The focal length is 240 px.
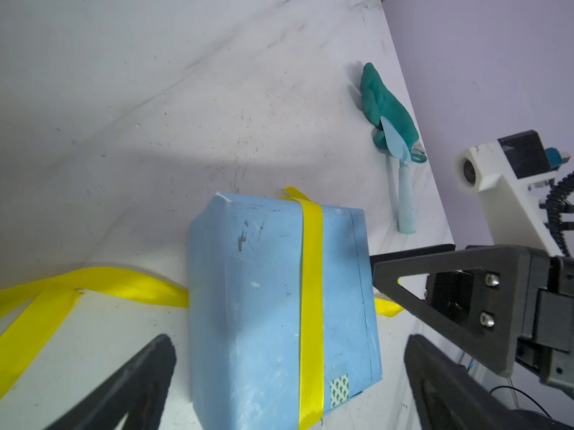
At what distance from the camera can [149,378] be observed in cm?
7.6

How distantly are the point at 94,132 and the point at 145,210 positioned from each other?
6.2cm

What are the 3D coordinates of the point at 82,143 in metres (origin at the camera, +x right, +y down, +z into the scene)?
(-0.142, -0.047, 0.171)

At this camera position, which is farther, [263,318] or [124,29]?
[124,29]

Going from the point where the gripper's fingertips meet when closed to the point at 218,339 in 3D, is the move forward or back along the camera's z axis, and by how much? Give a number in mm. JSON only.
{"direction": "forward", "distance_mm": 38}

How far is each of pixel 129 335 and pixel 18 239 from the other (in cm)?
8.4

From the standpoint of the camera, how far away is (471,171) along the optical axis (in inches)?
7.29

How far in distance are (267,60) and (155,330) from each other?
28.5 cm

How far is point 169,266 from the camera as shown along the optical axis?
7.49 inches

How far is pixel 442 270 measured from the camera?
0.144m

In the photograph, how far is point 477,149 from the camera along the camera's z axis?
0.173 meters

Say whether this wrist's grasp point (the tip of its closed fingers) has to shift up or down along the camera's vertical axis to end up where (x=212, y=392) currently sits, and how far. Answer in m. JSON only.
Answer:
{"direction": "down", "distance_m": 0.045}

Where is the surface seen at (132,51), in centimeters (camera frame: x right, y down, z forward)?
(-12.7, -12.6, 20.1)

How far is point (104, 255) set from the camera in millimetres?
168

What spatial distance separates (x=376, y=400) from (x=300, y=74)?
403mm

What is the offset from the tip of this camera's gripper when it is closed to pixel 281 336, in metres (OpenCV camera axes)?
(-0.006, 0.019, 0.051)

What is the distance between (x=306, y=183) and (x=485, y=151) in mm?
172

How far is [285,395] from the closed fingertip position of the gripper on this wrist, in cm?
6.8

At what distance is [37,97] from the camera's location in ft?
0.531

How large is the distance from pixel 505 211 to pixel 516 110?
1.471 feet

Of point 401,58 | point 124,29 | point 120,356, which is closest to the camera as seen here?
point 120,356

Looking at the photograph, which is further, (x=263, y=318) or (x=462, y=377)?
(x=263, y=318)

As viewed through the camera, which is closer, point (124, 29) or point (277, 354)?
point (277, 354)

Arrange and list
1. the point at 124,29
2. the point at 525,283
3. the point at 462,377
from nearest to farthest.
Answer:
the point at 462,377, the point at 525,283, the point at 124,29

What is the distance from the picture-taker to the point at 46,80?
0.166 m

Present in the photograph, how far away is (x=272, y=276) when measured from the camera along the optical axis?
0.491 ft

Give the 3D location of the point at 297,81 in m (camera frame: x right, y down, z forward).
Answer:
(0.014, -0.164, 0.315)
